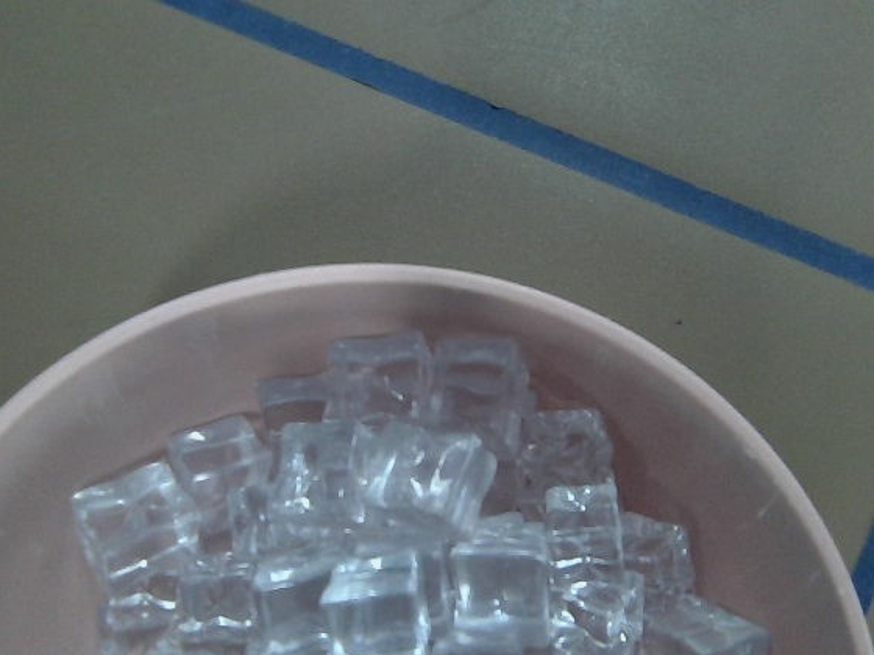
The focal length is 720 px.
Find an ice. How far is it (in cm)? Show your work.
Position in the image: (372, 599)
Opposite edges: (330, 631), (427, 618)
Size in the image = sqrt((427 - 330)^2 + (631 - 618)^2) = 98 px
Physical size: about 2.3 cm
Depth = focal length * physical size / size in the image = 720 * 2.3 / 98 = 16.9 cm
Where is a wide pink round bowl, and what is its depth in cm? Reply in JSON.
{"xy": [181, 365], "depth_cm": 15.9}
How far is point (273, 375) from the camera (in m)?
0.18
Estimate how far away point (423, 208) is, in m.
0.23
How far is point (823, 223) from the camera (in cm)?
23.6
